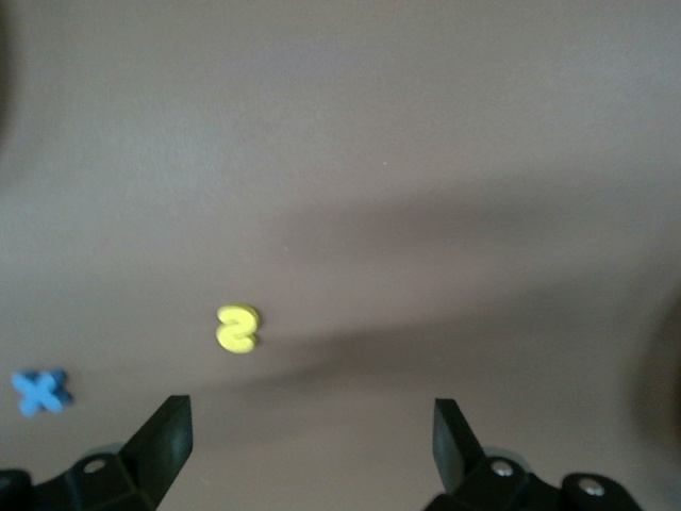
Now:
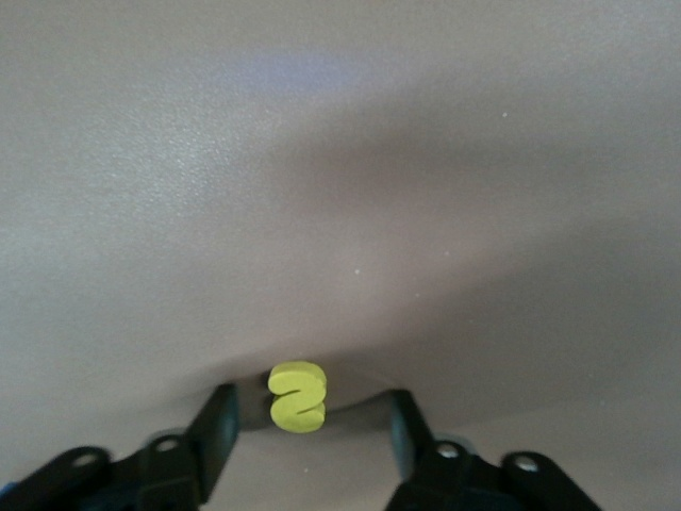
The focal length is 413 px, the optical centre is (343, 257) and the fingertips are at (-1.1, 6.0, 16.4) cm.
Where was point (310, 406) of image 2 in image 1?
[246, 334]
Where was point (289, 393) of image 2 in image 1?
[232, 324]
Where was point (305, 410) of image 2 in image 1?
[242, 337]
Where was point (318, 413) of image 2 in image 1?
[251, 340]
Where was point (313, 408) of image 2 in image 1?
[248, 336]
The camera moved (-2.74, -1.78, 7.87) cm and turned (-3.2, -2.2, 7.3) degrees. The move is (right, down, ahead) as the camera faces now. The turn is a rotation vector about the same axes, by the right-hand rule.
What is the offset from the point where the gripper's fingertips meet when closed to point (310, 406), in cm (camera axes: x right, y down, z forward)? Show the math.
In image 1: (246, 334)
Lens distortion: small
Without the rotation = (246, 334) rotated by (3.2, 2.2, -7.3) degrees = (272, 320)
Shift in y = 320 - 406 = -86 px
Pixels from centre = 320 - 257 = 63 px
Depth = (focal length * move down - pixels from centre * move ahead) / shift = (413 * (-1.78) - 63 * 7.87) / (-86) = (-735.14 - 495.81) / (-86) = -1230.95 / (-86) = 14.3 cm
Right of the camera = (x - centre x) * depth / focal length = (310 - 343) * 14.3 / 413 = -1.1 cm
Down from the camera = (y - centre y) * depth / focal length = (406 - 257) * 14.3 / 413 = 5.2 cm
From the fingertips = (right, down, depth) - fingertips = (-1.1, 5.2, 14.3) - (-1.1, 6.0, 16.4) = (0.0, -0.8, -2.1) cm
Between the fingers? maybe
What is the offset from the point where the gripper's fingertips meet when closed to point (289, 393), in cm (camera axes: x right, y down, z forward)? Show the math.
In image 1: (232, 324)
Lens distortion: small
Without the rotation = (232, 324) rotated by (3.2, 2.2, -7.3) degrees = (257, 312)
Shift in y = 312 - 393 = -81 px
Pixels from centre = 312 - 257 = 55 px
Depth = (focal length * move down - pixels from centre * move ahead) / shift = (413 * (-1.78) - 55 * 7.87) / (-81) = (-735.14 - 432.85) / (-81) = -1167.99 / (-81) = 14.4 cm
Right of the camera = (x - centre x) * depth / focal length = (289 - 343) * 14.4 / 413 = -1.9 cm
Down from the camera = (y - centre y) * depth / focal length = (393 - 257) * 14.4 / 413 = 4.7 cm
From the fingertips = (right, down, depth) - fingertips = (-1.9, 4.7, 14.4) - (-1.1, 6.0, 16.4) = (-0.8, -1.3, -2.0) cm
Between the fingers? maybe
